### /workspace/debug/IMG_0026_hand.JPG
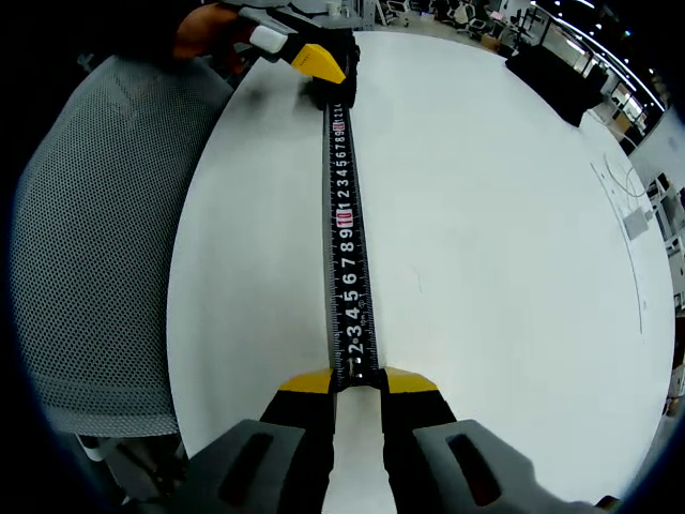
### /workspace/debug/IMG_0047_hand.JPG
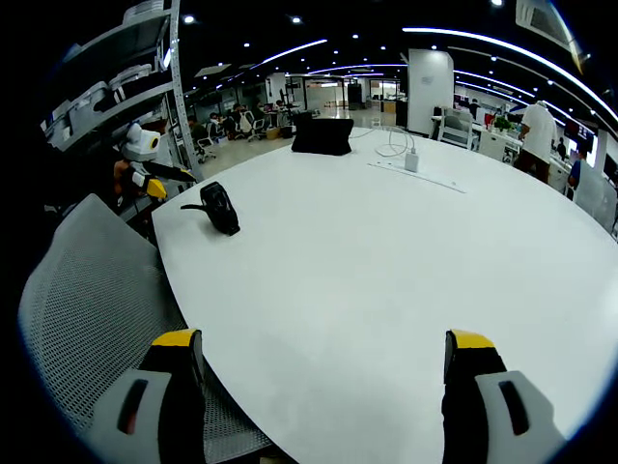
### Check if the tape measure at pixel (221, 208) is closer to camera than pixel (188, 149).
Yes

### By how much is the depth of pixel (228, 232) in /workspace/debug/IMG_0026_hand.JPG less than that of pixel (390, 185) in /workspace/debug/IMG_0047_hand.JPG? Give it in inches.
11.8

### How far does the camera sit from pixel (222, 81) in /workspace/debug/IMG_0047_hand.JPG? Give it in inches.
179.0

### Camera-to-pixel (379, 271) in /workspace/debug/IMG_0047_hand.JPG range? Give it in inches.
10.3

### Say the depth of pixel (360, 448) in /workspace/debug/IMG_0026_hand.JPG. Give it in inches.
4.2

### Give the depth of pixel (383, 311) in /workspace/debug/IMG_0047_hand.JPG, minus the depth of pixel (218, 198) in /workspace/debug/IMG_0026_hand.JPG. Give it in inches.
1.8

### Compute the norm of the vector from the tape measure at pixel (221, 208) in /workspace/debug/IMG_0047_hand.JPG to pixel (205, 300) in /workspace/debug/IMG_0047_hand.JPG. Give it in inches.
6.6

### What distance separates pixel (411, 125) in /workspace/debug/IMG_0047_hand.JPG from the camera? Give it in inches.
176.7

